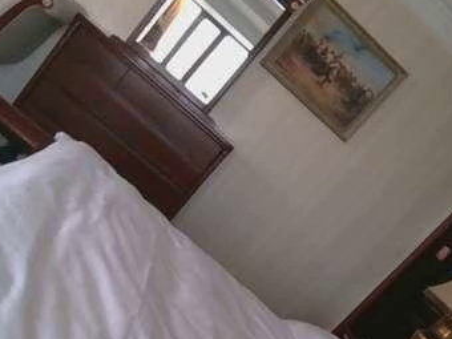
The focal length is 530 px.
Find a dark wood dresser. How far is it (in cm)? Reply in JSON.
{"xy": [96, 91], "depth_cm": 305.2}
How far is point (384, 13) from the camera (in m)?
3.412
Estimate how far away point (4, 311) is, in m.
0.713
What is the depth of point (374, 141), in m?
3.647
